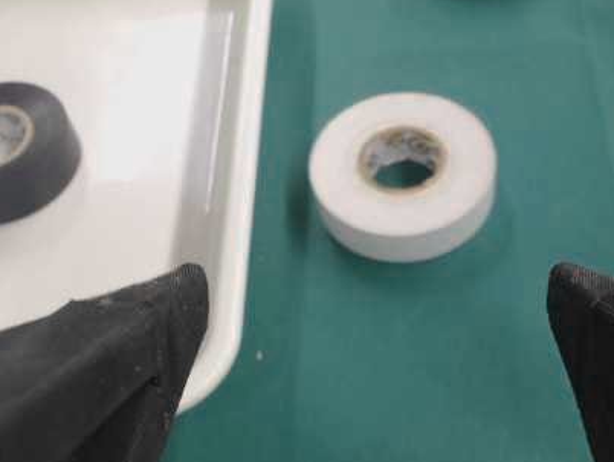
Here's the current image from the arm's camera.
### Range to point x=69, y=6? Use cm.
50.4 centimeters

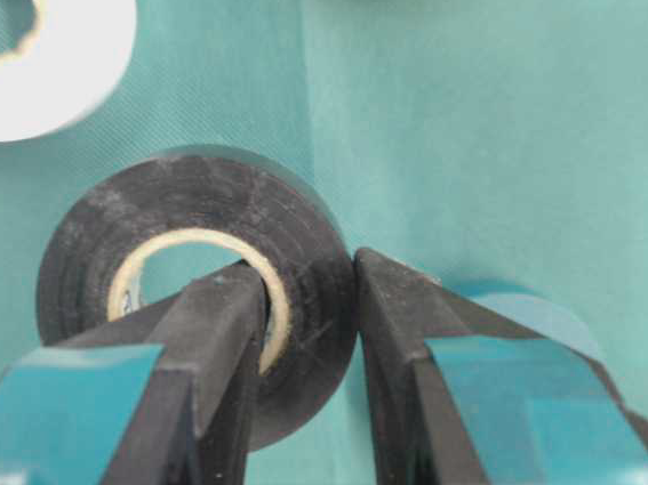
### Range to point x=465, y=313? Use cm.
11.5 centimeters

